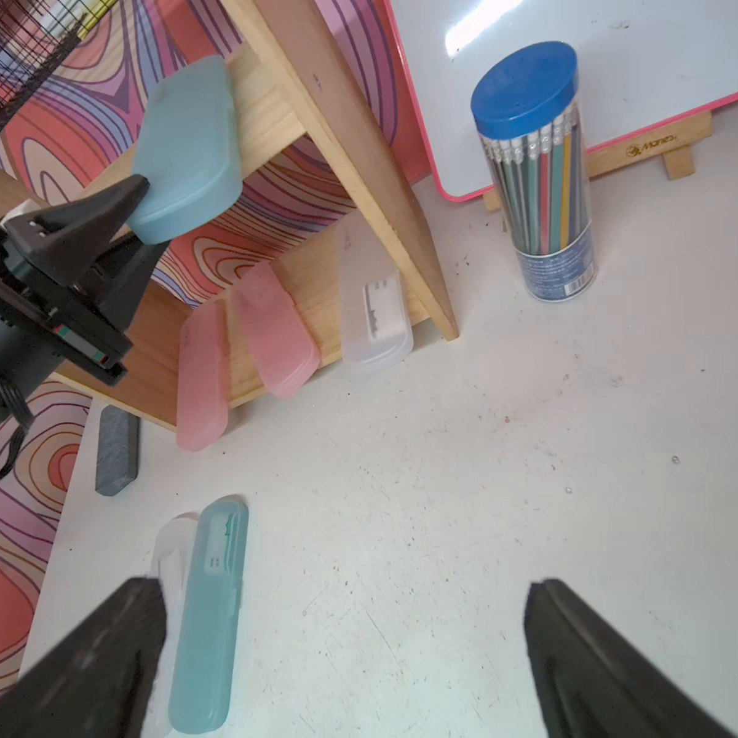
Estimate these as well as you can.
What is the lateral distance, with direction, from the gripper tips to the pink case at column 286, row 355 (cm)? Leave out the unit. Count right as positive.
-7.9
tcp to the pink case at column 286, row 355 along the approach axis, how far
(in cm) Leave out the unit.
37.6
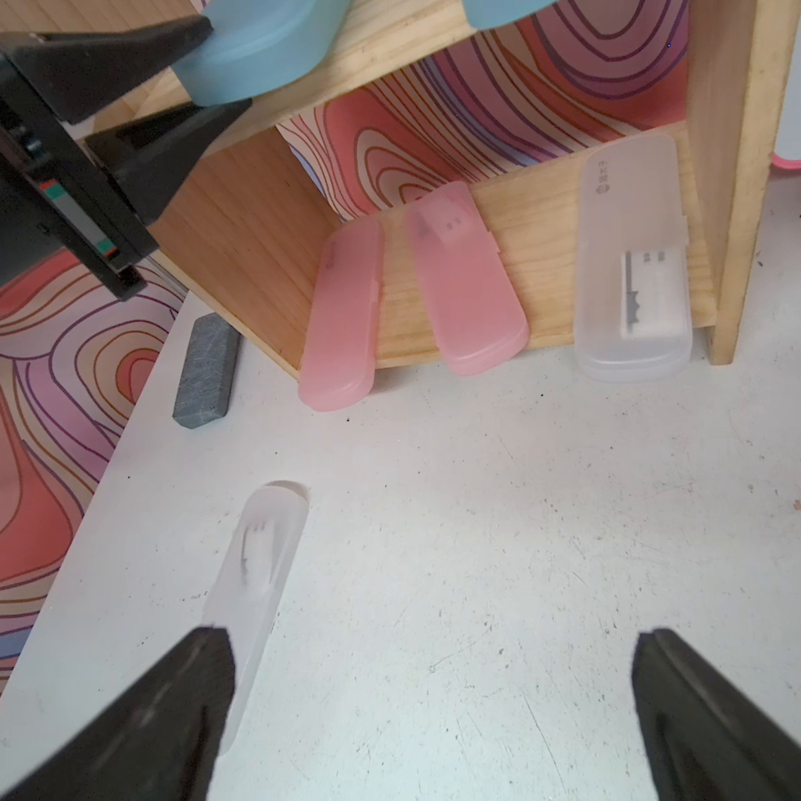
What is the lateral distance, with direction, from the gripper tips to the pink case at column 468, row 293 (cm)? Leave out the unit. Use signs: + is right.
2.1
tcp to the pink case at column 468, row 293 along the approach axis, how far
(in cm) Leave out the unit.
32.5
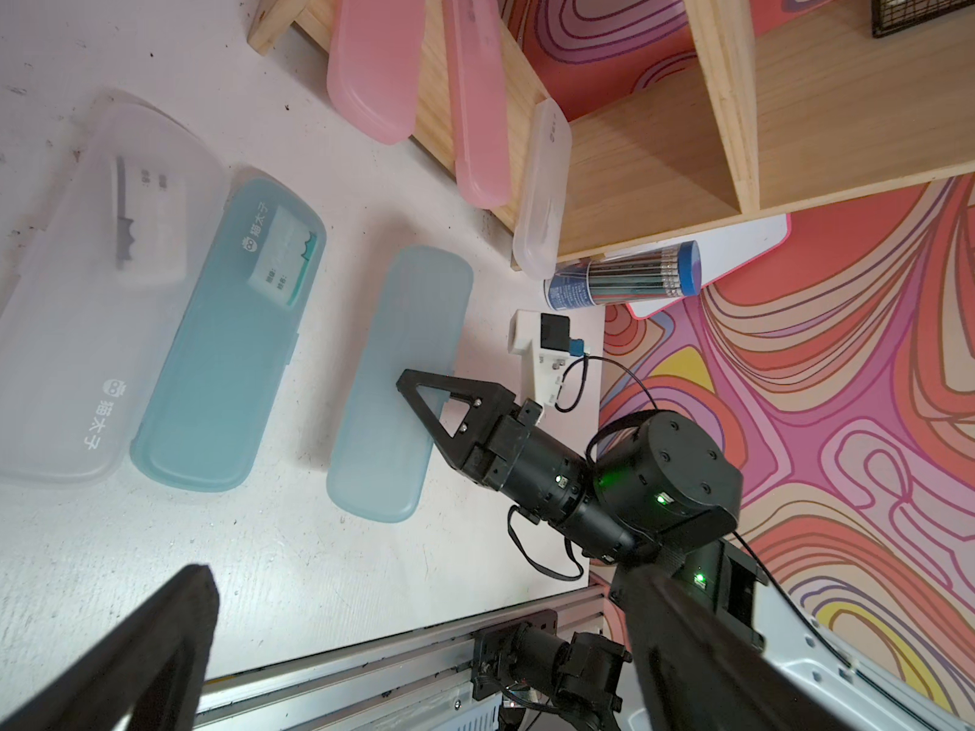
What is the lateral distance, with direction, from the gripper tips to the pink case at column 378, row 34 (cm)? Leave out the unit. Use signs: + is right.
-4.0
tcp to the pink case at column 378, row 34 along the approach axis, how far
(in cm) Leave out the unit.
31.7
